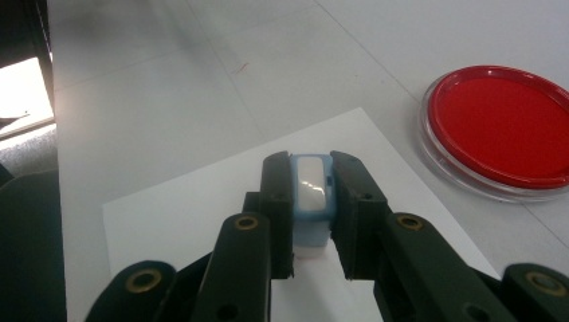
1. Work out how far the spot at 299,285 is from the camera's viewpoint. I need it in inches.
About 4.8 inches from the camera.
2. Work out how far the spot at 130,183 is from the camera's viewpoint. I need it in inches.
About 5.9 inches from the camera.
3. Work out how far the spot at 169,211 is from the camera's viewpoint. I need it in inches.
About 5.6 inches from the camera.
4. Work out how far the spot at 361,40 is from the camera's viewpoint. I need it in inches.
About 8.0 inches from the camera.
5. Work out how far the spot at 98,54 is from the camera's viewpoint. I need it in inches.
About 8.2 inches from the camera.
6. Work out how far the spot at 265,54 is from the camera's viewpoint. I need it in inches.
About 7.9 inches from the camera.
